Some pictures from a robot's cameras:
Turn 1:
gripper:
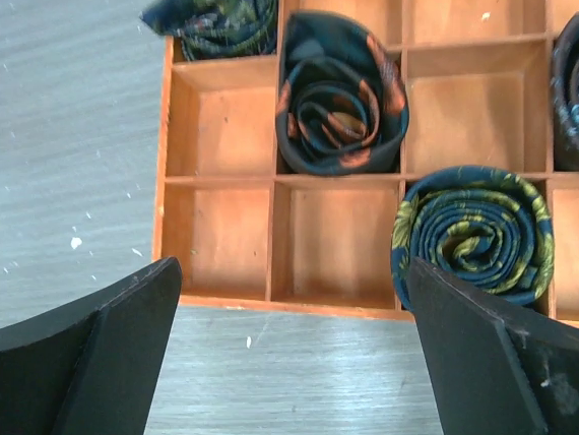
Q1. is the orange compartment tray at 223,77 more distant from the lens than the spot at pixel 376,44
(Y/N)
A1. Y

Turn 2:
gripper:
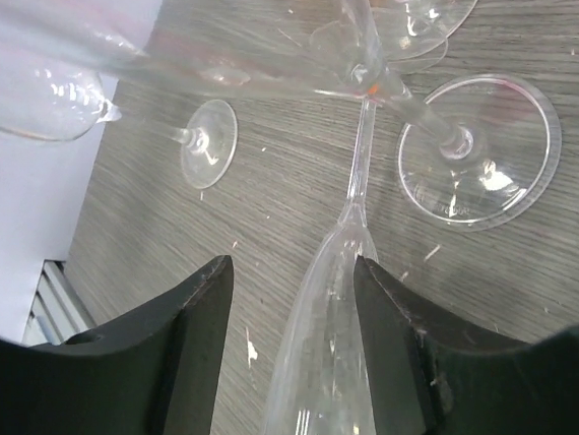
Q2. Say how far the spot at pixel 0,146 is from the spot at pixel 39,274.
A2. 6.8 inches

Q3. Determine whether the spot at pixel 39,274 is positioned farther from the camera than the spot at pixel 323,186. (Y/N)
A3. Y

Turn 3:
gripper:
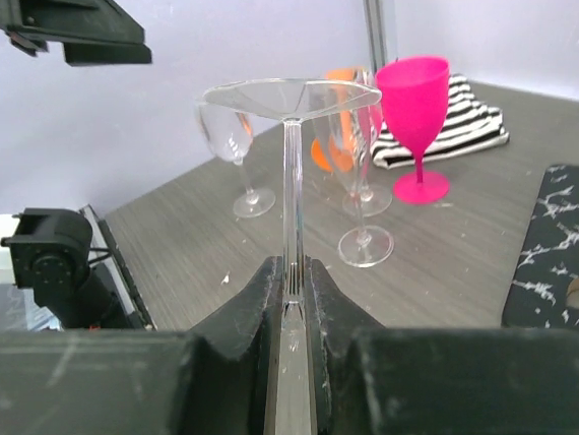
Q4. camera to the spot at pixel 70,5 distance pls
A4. 11.0 inches

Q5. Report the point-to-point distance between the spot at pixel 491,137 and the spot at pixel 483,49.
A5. 10.4 inches

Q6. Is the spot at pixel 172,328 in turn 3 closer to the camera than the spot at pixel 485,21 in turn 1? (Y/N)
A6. N

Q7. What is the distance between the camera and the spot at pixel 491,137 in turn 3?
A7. 22.6 inches

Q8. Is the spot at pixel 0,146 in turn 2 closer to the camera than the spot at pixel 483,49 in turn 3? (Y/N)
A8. Y

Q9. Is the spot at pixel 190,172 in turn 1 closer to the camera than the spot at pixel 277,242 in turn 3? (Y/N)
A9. Y

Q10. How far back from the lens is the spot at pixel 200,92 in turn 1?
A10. 13.1 inches

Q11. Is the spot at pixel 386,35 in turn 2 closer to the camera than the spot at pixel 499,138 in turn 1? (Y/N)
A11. Y

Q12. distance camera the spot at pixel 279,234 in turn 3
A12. 21.5 inches

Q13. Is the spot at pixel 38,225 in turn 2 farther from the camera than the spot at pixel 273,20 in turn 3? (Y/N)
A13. N

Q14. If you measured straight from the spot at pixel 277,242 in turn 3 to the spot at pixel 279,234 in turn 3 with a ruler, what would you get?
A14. 0.6 inches

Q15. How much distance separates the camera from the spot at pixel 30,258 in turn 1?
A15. 14.7 inches

